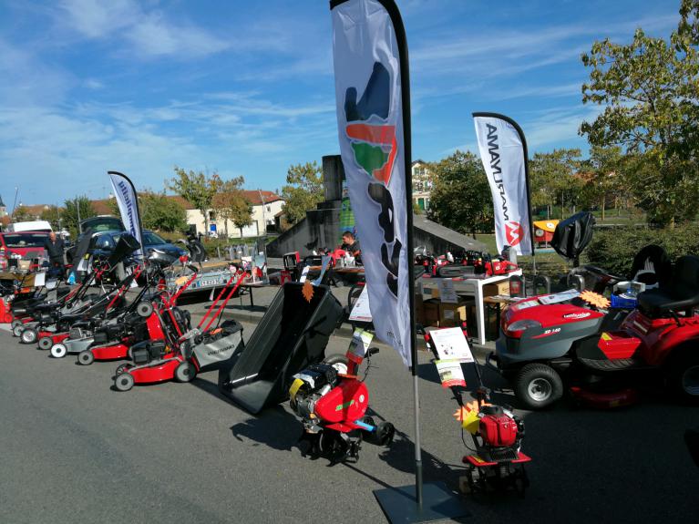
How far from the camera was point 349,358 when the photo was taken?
4.50 meters

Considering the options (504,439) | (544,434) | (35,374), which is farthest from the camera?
(35,374)

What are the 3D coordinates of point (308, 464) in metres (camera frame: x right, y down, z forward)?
(-0.37, 1.82, 4.57)

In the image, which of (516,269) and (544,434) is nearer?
(544,434)

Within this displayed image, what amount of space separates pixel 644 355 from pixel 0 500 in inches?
242

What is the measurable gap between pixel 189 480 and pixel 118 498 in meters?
0.55

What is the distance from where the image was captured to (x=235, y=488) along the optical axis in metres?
4.16

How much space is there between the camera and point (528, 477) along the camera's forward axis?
4.05 meters

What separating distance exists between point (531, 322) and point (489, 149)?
4.57 m

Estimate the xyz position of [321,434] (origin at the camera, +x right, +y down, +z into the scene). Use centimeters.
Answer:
(-26, 156, 461)

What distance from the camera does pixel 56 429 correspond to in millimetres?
5672

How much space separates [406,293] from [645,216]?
1468 cm

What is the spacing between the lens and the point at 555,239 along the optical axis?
8.32 meters

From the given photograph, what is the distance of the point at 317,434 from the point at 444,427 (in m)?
1.33

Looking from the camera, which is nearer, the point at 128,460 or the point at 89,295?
the point at 128,460

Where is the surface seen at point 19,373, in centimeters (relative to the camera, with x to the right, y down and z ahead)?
(-535, 180, 826)

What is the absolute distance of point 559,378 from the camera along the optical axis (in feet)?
17.2

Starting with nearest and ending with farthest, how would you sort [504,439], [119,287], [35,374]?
[504,439] → [35,374] → [119,287]

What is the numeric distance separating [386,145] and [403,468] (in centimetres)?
272

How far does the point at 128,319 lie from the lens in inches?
346

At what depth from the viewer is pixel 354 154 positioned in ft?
11.9

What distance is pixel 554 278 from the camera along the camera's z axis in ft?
41.8

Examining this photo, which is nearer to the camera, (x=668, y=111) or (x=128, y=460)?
(x=128, y=460)
